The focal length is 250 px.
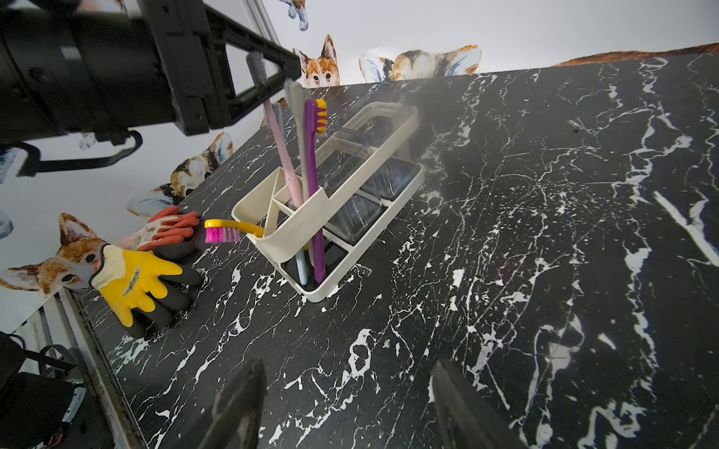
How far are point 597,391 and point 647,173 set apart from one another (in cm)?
22.4

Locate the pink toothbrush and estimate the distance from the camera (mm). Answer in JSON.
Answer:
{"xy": [282, 147], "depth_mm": 217}

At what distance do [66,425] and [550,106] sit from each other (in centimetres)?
72.4

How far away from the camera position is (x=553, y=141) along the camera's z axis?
0.325m

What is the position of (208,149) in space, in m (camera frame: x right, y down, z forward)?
(-0.365, -0.189, 0.659)

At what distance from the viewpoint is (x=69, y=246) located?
486mm

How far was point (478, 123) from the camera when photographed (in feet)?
1.302

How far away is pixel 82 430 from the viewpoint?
0.278 metres

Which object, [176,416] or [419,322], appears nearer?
[419,322]

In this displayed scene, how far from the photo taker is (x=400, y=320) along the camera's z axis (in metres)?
0.249

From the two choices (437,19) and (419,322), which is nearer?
(419,322)

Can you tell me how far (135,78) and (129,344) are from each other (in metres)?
0.367

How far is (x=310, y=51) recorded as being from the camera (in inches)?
28.08

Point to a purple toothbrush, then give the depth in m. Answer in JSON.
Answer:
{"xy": [311, 174], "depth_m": 0.221}

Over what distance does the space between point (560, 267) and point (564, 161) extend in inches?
5.67

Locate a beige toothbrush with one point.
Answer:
(299, 128)

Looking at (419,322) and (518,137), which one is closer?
(419,322)

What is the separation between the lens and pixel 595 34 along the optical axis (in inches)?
15.84

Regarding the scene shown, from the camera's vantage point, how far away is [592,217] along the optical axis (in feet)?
0.821

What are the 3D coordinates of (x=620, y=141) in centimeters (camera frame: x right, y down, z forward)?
(31.6, -9.2, 29.2)

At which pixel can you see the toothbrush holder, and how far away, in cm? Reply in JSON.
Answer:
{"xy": [295, 229], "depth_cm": 22.9}
